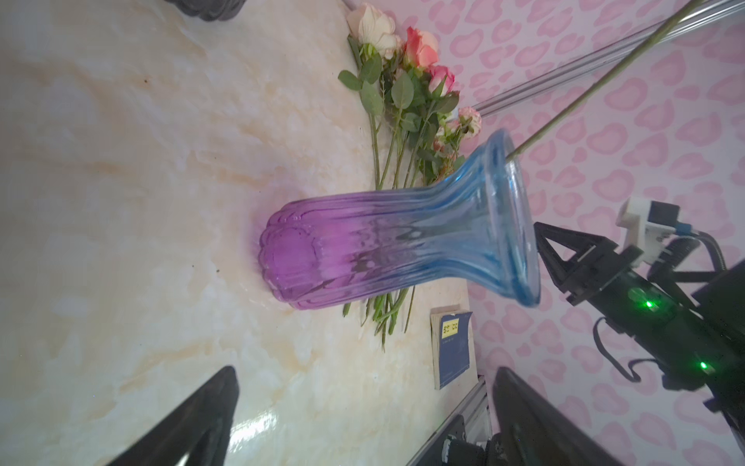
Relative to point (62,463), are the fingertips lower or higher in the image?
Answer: Higher
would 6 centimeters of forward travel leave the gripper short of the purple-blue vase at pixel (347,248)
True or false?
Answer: True
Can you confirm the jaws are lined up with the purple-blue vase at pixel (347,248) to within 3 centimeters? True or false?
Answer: True
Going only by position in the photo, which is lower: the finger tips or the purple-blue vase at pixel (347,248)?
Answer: The finger tips
